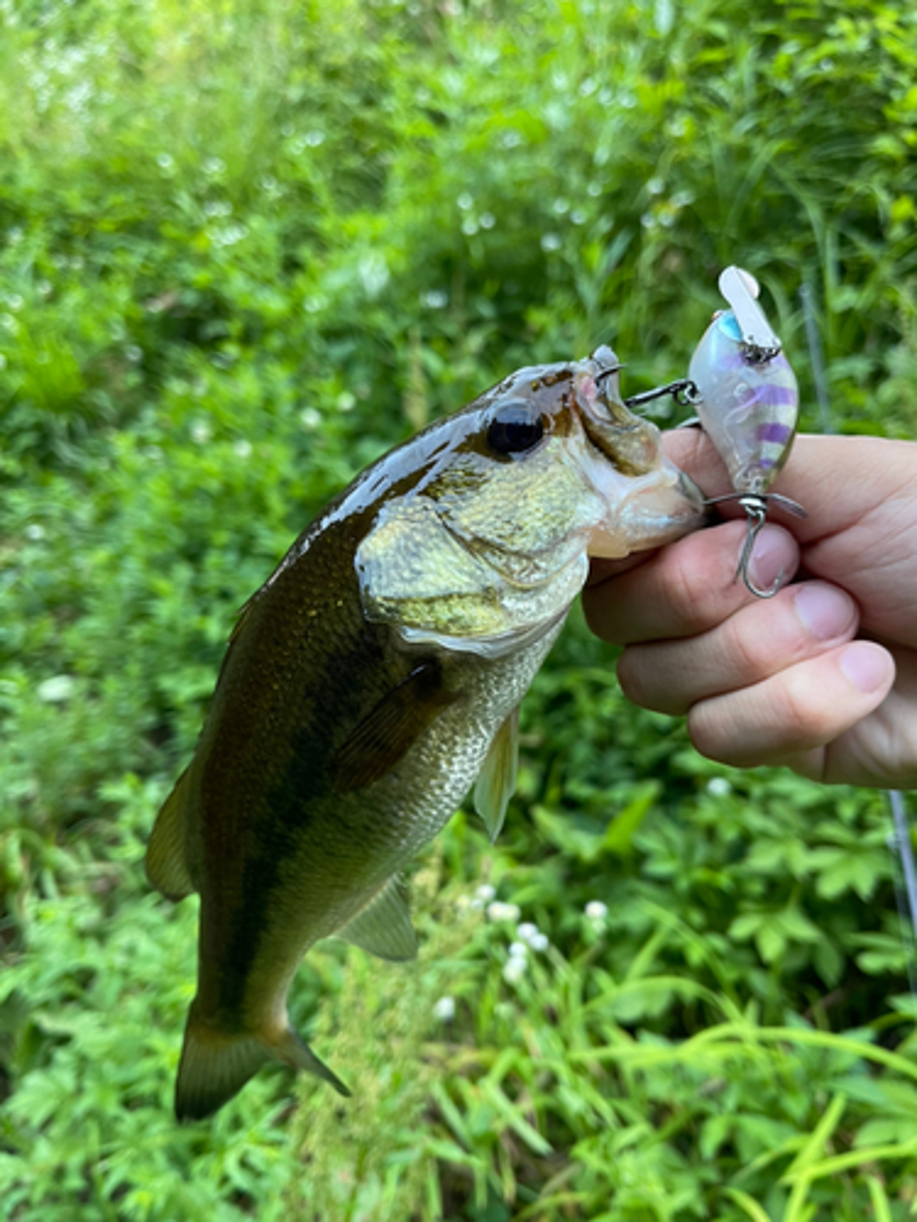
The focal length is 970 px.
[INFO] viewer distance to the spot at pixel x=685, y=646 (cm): 29.5
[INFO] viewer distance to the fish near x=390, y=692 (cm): 23.9
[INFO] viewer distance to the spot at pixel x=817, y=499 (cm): 27.1
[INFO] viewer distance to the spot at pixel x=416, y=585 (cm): 23.5
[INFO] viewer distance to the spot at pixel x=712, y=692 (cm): 29.5
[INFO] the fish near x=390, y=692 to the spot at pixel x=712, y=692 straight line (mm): 110
